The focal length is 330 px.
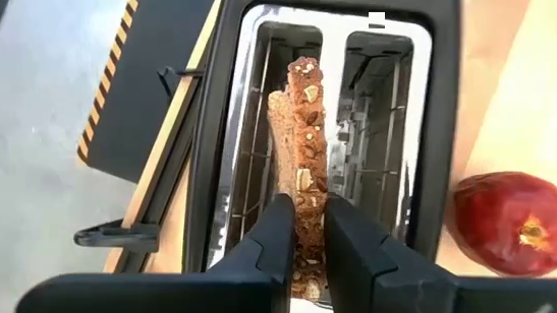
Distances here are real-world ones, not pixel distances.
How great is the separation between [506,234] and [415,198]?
118mm

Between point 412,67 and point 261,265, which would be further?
point 412,67

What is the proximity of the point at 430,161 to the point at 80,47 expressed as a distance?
1.348 metres

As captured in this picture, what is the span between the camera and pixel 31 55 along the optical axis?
1.181 m

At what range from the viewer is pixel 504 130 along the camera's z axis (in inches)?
11.53

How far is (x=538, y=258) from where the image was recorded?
209mm

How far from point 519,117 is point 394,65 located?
19.9 centimetres

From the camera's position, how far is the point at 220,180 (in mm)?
153

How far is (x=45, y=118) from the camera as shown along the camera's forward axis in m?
1.179

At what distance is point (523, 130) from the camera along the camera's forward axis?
29.1 cm

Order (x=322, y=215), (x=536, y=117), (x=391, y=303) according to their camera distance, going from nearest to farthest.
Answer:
(x=391, y=303)
(x=322, y=215)
(x=536, y=117)

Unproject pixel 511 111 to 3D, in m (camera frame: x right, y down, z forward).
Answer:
(0.208, -0.040, 0.293)

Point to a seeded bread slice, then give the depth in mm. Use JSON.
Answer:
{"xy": [301, 136], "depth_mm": 97}

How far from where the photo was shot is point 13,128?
3.901 ft

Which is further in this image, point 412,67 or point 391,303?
point 412,67

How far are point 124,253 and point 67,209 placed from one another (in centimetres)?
110.5

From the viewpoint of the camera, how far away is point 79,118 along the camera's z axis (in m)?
1.169

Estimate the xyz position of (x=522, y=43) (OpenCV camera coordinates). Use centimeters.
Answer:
(22.0, -10.2, 29.5)
